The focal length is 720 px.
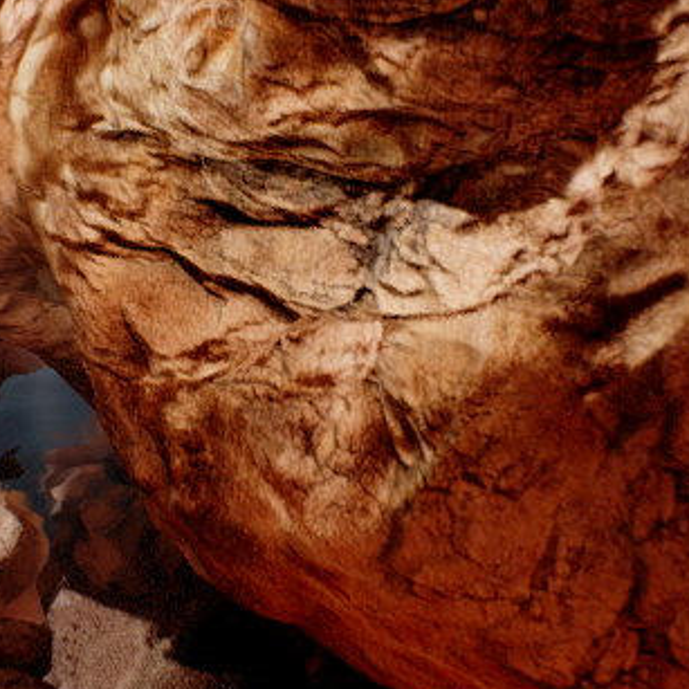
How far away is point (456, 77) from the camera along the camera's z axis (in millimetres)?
13026

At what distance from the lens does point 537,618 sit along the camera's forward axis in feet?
38.7

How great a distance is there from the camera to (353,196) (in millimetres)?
13465

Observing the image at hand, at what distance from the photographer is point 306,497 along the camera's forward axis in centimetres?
1236

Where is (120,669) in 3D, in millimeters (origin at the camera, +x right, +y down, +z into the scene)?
(-8777, 12504, 27386)

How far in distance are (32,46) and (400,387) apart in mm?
11697

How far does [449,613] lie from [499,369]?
13.2ft

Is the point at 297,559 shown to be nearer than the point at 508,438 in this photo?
No

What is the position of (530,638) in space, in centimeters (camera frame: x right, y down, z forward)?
(274, 448, 1191)

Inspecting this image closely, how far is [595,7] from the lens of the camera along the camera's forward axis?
1257 centimetres

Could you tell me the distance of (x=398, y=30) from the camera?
1328 centimetres

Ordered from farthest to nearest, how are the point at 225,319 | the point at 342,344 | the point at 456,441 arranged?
the point at 225,319
the point at 342,344
the point at 456,441

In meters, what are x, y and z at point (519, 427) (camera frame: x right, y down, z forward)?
(2.55, 1.22, 11.54)

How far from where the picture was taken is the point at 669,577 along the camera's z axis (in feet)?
38.6

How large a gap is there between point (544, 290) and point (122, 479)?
3041 cm

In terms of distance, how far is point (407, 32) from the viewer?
13.2m

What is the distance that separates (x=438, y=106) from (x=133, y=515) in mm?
28209

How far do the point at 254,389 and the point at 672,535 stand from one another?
268 inches

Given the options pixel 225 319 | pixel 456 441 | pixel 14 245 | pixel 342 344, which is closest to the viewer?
pixel 456 441

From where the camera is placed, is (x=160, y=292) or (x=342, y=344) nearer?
(x=342, y=344)

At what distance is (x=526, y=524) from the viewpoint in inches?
456

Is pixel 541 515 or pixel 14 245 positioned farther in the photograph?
pixel 14 245

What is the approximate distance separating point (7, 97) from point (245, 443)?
395 inches
